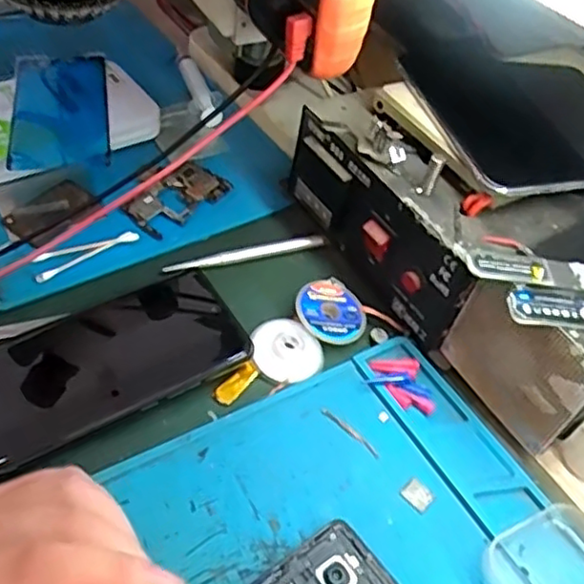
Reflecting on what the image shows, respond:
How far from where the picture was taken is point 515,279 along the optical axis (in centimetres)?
34.4

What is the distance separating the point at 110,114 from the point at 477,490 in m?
0.361

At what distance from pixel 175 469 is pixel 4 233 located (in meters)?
0.211

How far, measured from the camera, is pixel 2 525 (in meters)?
0.230

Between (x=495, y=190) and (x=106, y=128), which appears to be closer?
(x=495, y=190)

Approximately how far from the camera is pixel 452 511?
0.350 m

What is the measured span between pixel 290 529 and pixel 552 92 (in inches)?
13.42

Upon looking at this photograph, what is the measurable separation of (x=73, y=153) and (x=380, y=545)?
34.4 cm

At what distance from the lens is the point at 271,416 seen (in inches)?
14.73

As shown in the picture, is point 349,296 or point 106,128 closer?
point 349,296

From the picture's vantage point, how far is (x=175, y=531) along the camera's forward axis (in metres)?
0.322

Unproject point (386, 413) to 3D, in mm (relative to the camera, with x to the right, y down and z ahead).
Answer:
(54, 69, 385)

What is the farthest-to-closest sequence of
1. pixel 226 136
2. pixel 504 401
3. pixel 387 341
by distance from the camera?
pixel 226 136, pixel 387 341, pixel 504 401

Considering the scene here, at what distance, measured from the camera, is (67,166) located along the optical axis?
478 mm

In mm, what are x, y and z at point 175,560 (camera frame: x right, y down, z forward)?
(-55, 125, 315)

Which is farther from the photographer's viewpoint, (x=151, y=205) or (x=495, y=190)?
(x=151, y=205)

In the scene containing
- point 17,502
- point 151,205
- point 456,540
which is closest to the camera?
point 17,502

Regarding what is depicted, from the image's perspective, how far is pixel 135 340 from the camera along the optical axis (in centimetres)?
70.1

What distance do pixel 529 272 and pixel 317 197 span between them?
15.3 centimetres

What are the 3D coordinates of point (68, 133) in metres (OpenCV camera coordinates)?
(-0.171, -0.121, 0.489)

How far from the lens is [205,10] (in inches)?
18.19

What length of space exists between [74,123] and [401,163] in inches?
10.08

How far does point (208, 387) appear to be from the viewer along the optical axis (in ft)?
1.239
